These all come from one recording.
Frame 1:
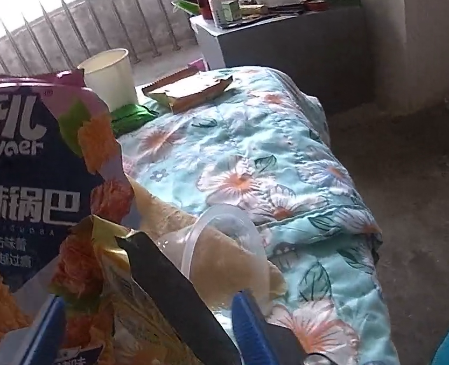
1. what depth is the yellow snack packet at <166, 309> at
11.3 centimeters
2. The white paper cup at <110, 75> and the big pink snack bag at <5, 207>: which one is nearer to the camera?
the big pink snack bag
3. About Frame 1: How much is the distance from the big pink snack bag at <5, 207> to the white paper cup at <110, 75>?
29.3 centimeters
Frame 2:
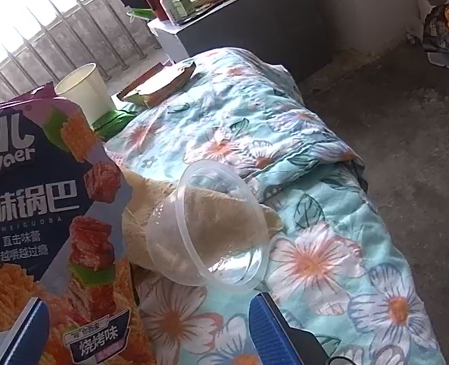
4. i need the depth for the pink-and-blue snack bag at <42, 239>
17.7 centimeters
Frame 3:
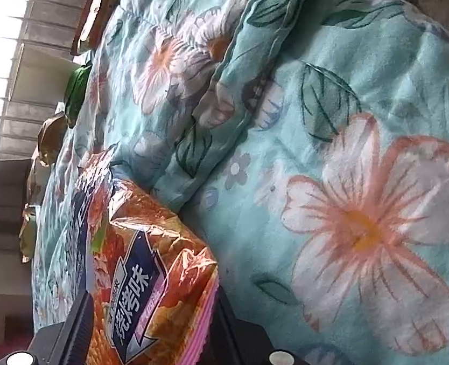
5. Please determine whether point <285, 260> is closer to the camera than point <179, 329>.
no
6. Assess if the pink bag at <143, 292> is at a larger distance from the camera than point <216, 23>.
no
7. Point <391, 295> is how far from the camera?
8.0 centimeters
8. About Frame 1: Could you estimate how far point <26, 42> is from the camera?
189.9 centimeters
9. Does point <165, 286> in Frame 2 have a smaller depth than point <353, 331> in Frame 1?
no
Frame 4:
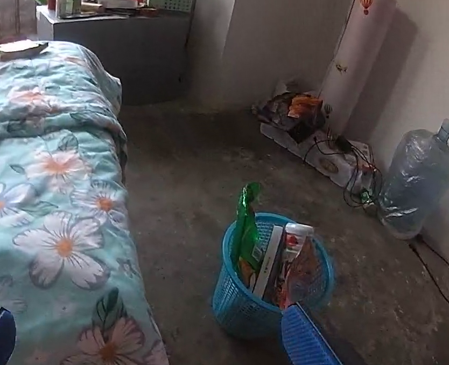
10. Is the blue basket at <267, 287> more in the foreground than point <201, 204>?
yes
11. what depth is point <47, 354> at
18.1 centimeters
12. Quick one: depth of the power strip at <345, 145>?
140.7 centimeters
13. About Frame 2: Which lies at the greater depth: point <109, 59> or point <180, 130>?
point <109, 59>
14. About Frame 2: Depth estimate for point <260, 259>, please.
22.8 centimeters
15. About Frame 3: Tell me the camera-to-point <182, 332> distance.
9.0 centimeters
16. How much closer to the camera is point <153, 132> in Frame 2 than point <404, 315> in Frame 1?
25.6 centimeters
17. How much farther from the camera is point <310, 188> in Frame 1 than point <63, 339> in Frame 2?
10.0 centimeters
